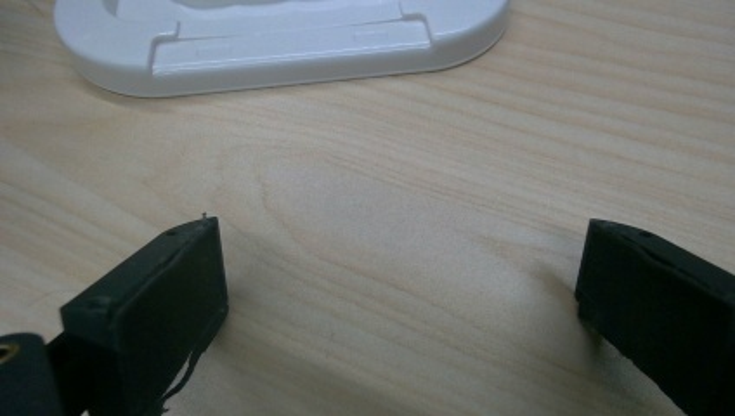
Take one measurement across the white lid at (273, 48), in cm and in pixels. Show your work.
Physical size: about 14.1 cm
Edge pixels: (70, 48), (486, 48)
Size in pixels = 486 - 70 = 416 px
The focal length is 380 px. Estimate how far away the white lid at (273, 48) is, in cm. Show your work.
Distance = focal length * physical size / size in pixels = 380 * 14.1 / 416 = 12.9 cm
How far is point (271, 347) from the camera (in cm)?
9.2
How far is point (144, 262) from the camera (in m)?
0.064
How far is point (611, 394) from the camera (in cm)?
8.7
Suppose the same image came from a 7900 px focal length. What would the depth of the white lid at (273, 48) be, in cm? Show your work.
Distance = focal length * physical size / size in pixels = 7900 * 14.1 / 416 = 267.8 cm
